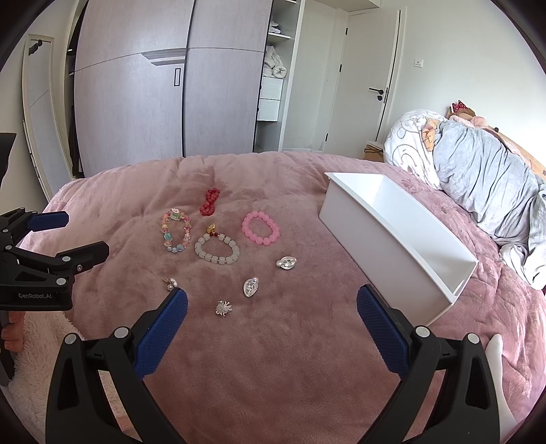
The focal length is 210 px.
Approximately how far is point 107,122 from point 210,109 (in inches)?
32.20

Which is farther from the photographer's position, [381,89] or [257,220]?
[381,89]

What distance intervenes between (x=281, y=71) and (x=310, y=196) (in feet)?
4.97

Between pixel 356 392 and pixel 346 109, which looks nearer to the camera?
pixel 356 392

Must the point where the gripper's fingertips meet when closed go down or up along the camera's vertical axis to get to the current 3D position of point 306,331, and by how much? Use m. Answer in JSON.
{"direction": "down", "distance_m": 0.086}

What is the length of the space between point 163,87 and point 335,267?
1.56 metres

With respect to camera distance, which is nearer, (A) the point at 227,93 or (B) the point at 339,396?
(B) the point at 339,396

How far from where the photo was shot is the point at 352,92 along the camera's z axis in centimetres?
183.1

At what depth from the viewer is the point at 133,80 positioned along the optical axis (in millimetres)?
942

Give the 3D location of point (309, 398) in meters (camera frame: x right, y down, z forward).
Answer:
(0.037, 0.172, 0.156)

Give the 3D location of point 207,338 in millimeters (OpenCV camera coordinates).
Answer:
(-72, 122, 199)

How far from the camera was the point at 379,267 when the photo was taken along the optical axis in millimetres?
281

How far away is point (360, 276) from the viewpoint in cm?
30.4

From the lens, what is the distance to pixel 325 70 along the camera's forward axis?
6.305 feet

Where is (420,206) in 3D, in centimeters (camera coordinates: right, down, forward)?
(29.2, -4.1, 34.1)

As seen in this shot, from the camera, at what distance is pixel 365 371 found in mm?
180

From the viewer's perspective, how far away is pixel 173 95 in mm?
1154

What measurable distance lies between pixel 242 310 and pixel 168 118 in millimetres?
1532

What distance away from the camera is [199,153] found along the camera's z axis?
5.085ft

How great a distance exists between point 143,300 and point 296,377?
0.638 feet

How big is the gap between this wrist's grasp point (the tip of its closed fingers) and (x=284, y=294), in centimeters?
14.6

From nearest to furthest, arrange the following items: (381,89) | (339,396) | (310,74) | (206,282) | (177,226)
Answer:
(339,396) < (206,282) < (177,226) < (381,89) < (310,74)

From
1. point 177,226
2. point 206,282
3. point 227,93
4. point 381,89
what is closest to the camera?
point 206,282

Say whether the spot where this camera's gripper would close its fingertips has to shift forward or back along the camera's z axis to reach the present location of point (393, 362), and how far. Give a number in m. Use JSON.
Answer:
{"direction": "back", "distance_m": 0.070}

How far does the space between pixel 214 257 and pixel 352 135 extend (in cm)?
222.3

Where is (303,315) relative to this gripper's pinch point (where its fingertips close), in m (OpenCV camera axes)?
(0.037, 0.073, 0.114)

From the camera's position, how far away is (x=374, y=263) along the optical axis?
291mm
